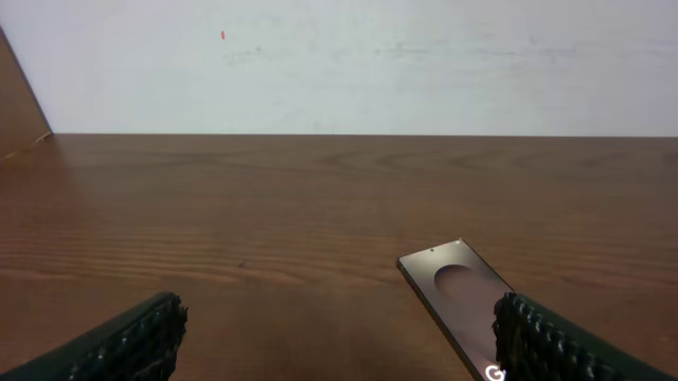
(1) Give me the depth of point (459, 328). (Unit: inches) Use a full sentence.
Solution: Point (459, 328) has a depth from the camera of 10.6 in.
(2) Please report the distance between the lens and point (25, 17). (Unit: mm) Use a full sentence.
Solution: The camera sees point (25, 17) at a depth of 529 mm.
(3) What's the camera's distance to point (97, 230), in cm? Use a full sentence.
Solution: Point (97, 230) appears at a camera distance of 38.9 cm.
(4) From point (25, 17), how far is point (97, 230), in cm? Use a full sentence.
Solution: Measured in 3D, the distance from point (25, 17) to point (97, 230) is 40.2 cm.
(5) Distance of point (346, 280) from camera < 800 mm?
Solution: Yep
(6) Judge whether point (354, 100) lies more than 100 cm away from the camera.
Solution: Nope
